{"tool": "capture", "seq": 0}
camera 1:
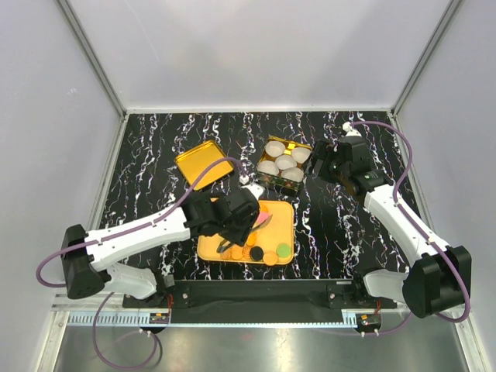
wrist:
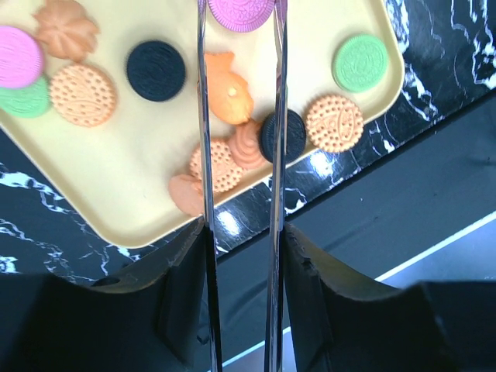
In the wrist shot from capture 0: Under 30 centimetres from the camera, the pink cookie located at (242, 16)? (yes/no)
yes
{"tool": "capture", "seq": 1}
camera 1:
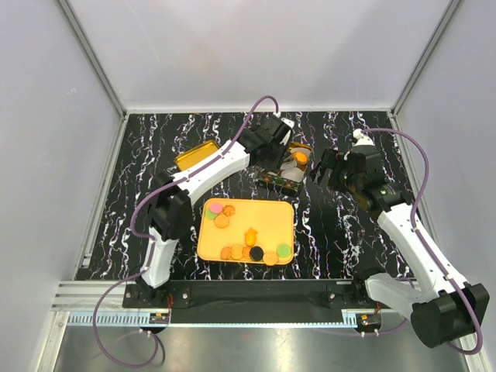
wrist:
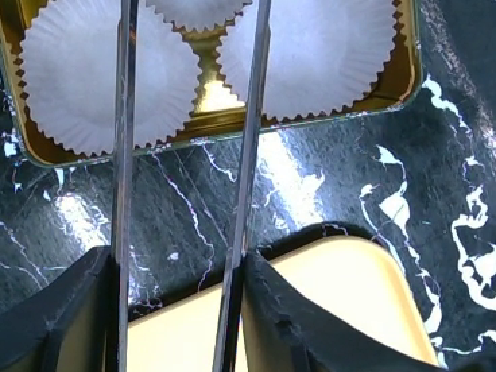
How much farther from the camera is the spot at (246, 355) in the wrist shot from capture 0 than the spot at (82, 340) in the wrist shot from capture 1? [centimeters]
27.1 centimetres
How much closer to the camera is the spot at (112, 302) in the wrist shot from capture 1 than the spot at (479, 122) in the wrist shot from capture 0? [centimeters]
14.9 centimetres
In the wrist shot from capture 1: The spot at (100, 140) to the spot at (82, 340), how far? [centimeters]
~14.9 centimetres
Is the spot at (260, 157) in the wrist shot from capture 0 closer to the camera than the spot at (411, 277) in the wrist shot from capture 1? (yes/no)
yes
